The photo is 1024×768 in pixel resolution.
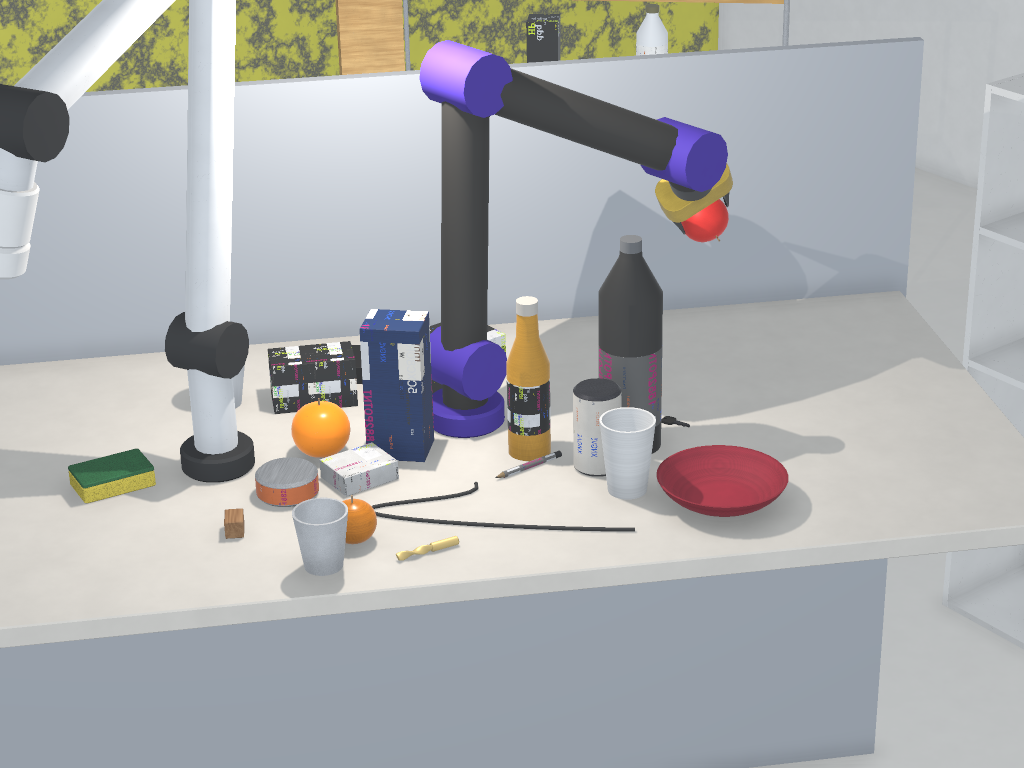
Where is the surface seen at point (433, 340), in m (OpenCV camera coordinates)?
(-0.112, -0.062, 2.883)

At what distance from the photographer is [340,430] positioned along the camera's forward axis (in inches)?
110.53

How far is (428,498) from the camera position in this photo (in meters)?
2.718

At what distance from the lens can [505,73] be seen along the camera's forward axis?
270.3 cm

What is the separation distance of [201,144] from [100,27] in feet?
1.051

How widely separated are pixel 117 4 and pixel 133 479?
69.3cm

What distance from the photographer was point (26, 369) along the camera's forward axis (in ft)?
10.246

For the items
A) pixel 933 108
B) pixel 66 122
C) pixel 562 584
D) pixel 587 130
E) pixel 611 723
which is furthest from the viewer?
pixel 933 108

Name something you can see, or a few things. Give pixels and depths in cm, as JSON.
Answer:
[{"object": "can", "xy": [286, 481], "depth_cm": 270.6}]

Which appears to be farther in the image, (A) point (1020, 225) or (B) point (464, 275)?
(A) point (1020, 225)

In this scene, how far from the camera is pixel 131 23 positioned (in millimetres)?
2373

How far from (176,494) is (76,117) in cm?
62.2

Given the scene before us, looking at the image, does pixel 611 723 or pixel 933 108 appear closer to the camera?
pixel 611 723

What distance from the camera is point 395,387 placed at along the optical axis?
9.110ft

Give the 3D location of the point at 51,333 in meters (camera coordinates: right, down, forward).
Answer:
(-0.713, -0.078, 3.128)

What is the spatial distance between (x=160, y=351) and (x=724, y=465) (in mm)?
950

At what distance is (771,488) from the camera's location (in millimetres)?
2702

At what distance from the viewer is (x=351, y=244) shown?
314.3 cm
